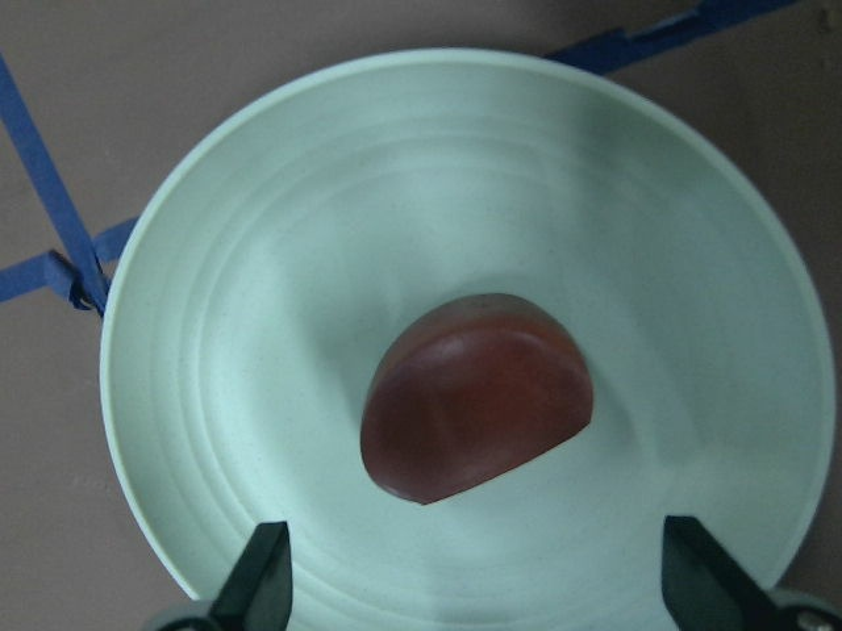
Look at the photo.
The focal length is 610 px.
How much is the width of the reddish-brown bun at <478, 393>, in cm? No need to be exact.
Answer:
6 centimeters, roughly.
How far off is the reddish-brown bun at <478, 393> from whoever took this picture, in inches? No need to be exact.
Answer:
Depth: 6 inches.
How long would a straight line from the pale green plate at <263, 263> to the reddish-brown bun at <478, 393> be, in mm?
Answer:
Best guess: 78 millimeters.
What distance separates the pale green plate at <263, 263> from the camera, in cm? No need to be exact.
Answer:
Approximately 18 centimeters.
